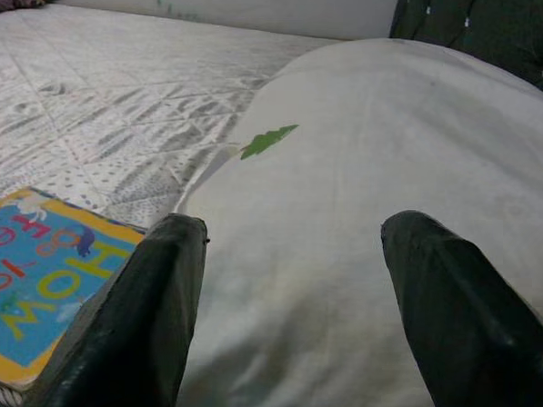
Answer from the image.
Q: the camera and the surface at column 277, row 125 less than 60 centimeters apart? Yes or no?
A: yes
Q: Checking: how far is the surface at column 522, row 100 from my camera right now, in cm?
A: 25.7 centimeters
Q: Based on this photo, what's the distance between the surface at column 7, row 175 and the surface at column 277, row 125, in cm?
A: 34.8 centimeters
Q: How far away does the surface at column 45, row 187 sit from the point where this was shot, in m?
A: 0.422 meters
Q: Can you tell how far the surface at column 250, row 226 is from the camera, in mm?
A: 198 millimeters
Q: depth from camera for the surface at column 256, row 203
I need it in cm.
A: 21.1 centimeters
